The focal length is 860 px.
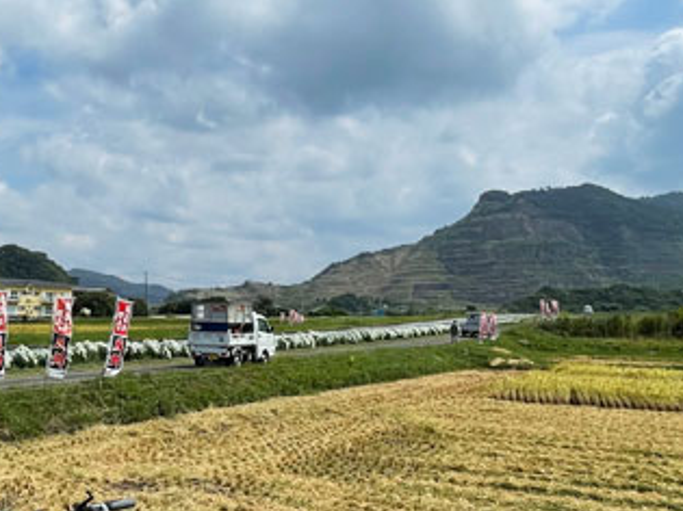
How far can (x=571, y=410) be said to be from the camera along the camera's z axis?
2590 cm

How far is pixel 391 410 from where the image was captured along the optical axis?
78.2ft

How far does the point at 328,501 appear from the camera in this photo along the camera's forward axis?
11786 mm

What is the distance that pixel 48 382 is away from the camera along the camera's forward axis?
2208 centimetres

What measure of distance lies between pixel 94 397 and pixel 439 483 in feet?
30.2

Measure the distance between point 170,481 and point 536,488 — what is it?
5445 mm

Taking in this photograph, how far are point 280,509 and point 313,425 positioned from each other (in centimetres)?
913

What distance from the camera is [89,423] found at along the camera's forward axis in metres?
18.2

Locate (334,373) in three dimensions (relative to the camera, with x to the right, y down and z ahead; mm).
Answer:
(-414, 4317, 31276)

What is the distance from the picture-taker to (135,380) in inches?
904

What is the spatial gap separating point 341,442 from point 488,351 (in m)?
33.0

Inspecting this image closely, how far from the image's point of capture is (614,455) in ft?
54.8

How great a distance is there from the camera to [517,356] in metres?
49.3

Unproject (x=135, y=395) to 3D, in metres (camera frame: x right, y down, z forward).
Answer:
(-5.12, 3.50, 20.58)

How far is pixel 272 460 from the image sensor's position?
15.3m

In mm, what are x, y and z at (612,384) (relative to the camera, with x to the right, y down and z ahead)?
(8301, 4278, 29924)
